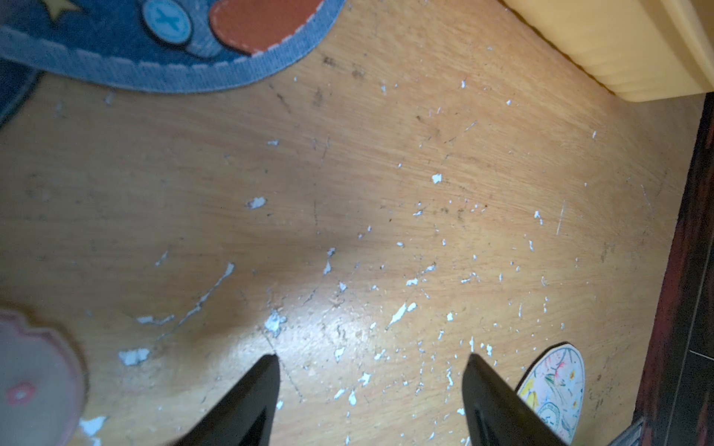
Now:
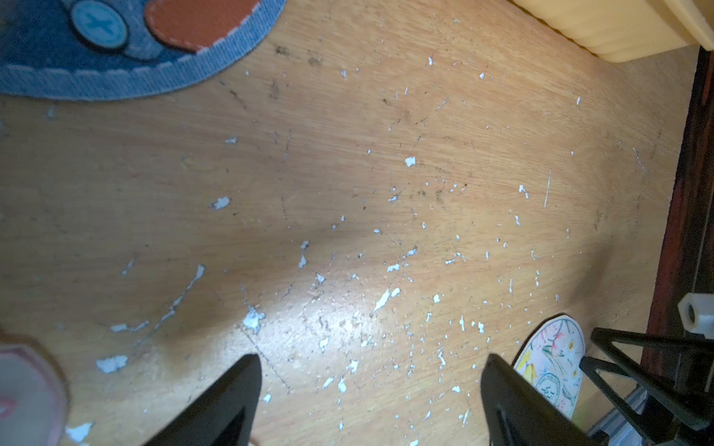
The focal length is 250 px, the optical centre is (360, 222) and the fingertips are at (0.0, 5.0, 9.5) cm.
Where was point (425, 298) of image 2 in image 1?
[439, 315]
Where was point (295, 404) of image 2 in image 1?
[305, 413]
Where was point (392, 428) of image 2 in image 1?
out of view
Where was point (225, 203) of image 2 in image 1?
[261, 204]
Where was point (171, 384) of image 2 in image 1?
[188, 382]
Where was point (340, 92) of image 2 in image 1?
[378, 105]
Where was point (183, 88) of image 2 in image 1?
[235, 88]
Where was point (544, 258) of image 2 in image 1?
[553, 285]
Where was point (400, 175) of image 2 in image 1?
[426, 191]
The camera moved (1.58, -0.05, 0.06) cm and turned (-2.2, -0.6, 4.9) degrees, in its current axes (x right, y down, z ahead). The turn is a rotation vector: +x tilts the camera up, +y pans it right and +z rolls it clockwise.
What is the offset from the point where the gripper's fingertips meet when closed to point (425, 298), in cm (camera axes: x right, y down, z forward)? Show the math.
In image 1: (439, 315)
Lens distortion: small
With the camera's turn undone = (439, 315) rotated by (2.2, 0.6, -4.9) degrees = (448, 297)
Parallax in x = 448 − 425 = 23 px
Pixels from centre = 448 − 360 = 88 px
Depth = (focal length × move right − pixels from centre × move ahead) / parallax = (250 × 1.58 − 88 × 0.06) / 23 = (395 − 5.28) / 23 = 389.72 / 23 = 16.9 cm
Right of the camera ≈ 4.4 cm
Down from the camera ≈ 4.8 cm
From the fingertips = (right, down, depth) − fingertips = (4.4, 4.8, 16.9) − (0.0, 5.0, 9.5) = (4.4, -0.2, 7.4) cm
Is that point where the fingertips would close? no
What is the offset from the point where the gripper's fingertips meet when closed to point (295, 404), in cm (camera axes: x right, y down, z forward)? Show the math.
In image 1: (305, 413)
Lens distortion: small
With the camera's turn undone = (305, 413) rotated by (2.2, 0.6, -4.9) degrees = (325, 402)
Parallax in x = 325 − 295 = 30 px
Pixels from centre = 325 − 360 = -35 px
Depth = (focal length × move right − pixels from centre × move ahead) / parallax = (250 × 1.58 − (-35) × 0.06) / 30 = (395 − (-2.1)) / 30 = 397.1 / 30 = 13.2 cm
Right of the camera ≈ -3.4 cm
Down from the camera ≈ 9.0 cm
From the fingertips = (right, down, depth) − fingertips = (-3.4, 9.0, 13.2) − (0.0, 5.0, 9.5) = (-3.4, 4.0, 3.7) cm
Is that point where the fingertips would close? no
